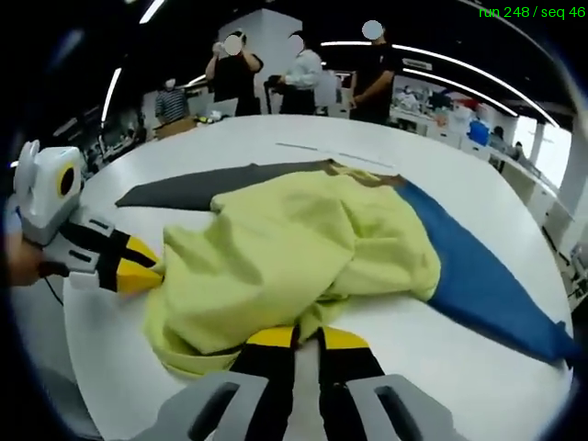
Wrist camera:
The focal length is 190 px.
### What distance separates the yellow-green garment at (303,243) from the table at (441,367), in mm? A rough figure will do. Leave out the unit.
142

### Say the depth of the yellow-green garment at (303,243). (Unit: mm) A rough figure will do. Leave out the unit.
139

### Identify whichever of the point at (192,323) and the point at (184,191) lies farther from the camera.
point at (184,191)

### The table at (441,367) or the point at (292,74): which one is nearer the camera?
table at (441,367)

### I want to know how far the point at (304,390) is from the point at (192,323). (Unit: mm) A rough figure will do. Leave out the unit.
78

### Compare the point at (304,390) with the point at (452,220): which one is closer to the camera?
point at (304,390)

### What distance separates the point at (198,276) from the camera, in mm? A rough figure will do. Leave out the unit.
128

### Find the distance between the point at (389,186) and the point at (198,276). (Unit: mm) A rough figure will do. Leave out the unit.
261

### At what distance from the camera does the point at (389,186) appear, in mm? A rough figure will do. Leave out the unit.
258

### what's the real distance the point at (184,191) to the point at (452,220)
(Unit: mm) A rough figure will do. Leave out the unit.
414

